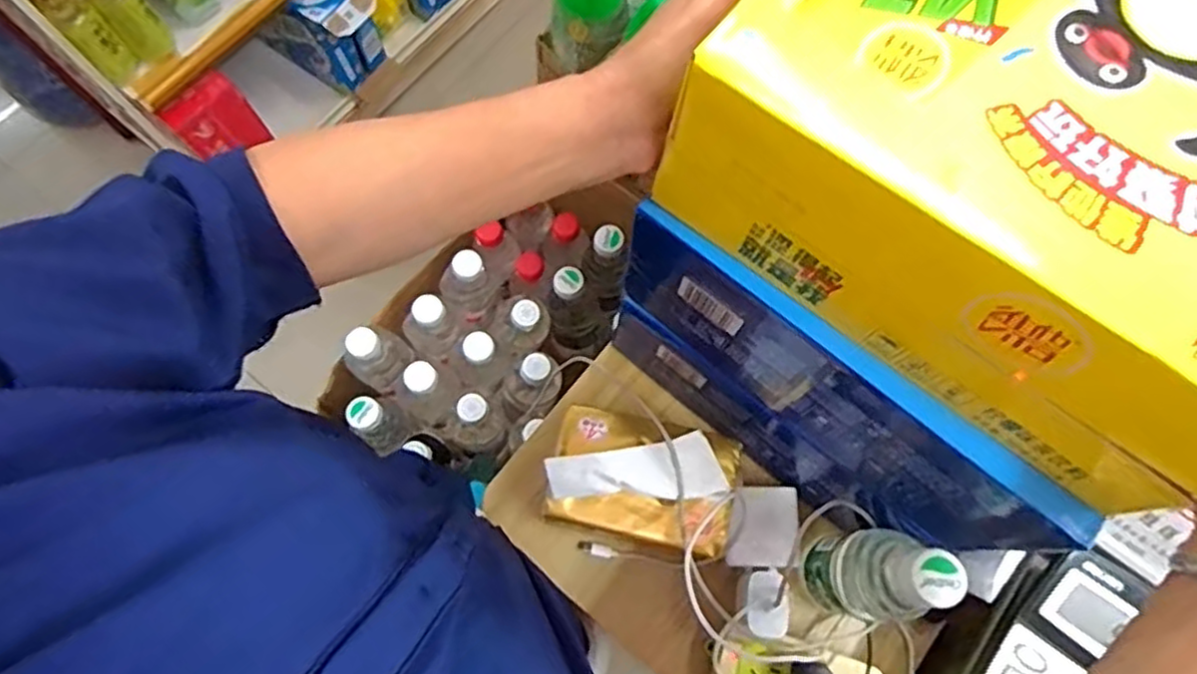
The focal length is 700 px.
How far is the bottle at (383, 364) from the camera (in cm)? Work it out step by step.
Edge pixels: (346, 335), (400, 376)
Real size ≈ 7.4 cm
Size in the image = √((400 − 346)² + (376 − 335)²) = 68 px
Distance from the camera = focal length × real size / size in the image = 700 × 7.4 / 68 = 76.2 cm
